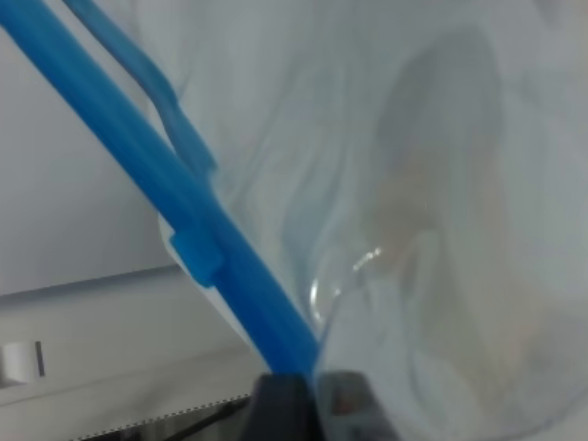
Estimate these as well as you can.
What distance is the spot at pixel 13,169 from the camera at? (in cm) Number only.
93.1
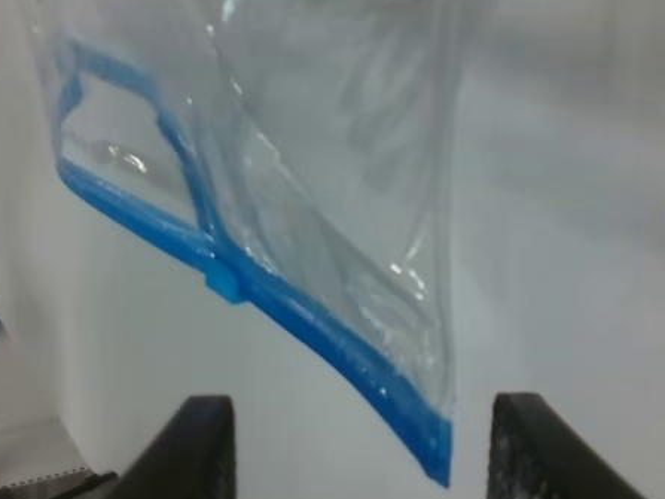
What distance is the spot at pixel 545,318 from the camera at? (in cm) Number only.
17.3
